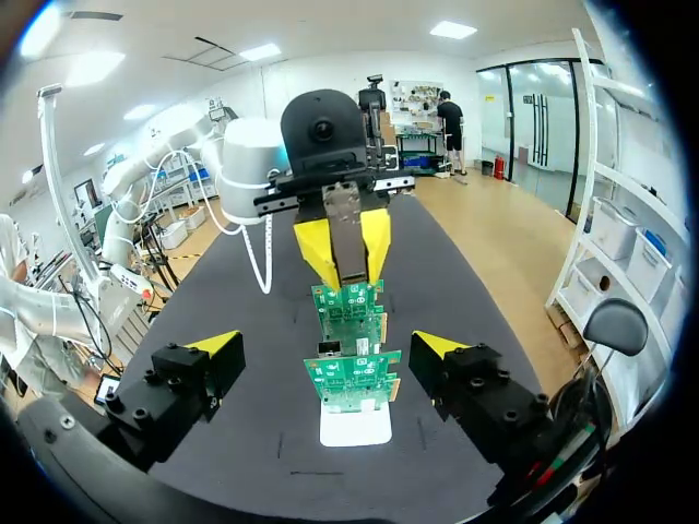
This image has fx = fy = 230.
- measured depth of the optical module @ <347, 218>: 9.6 centimetres.
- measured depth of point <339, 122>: 16.4 centimetres.
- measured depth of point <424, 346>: 9.6 centimetres.
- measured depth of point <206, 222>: 315.9 centimetres.
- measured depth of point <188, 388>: 5.7 centimetres.
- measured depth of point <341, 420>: 21.0 centimetres.
